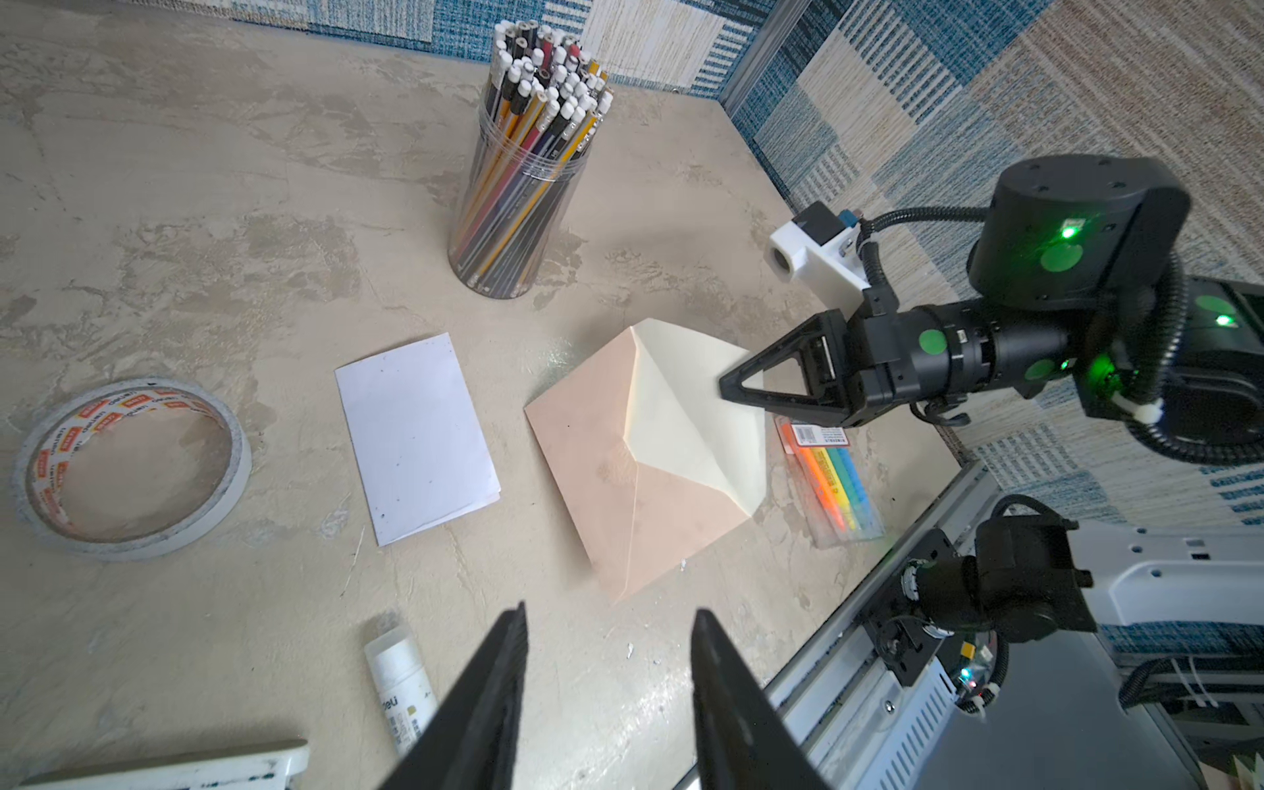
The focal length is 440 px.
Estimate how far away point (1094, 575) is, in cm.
34.0
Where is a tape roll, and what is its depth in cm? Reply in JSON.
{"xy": [116, 401], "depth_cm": 25.0}
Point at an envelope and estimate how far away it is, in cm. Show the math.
Pixel: (656, 459)
Opposite edges: (561, 491), (752, 407)
Apparent size = √((752 - 561)² + (491 - 407)²) = 209 px
Real size ≈ 15.6 cm
Distance = focal length · real size / apparent size = 440 · 15.6 / 209 = 32.8 cm
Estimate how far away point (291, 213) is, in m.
0.36
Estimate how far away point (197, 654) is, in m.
0.23
